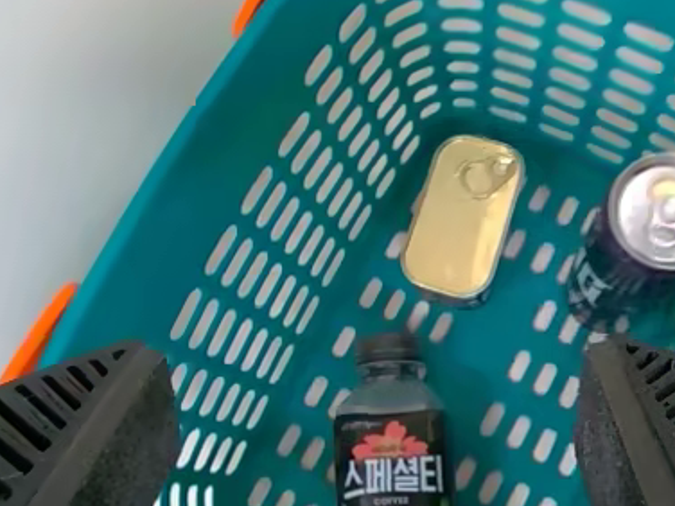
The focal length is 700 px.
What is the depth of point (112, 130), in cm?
41.0
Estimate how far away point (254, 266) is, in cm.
36.2
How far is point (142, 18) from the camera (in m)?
0.395
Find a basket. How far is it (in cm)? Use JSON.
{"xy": [237, 112], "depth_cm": 29.7}
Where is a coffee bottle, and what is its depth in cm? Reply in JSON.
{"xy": [394, 496], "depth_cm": 36.8}
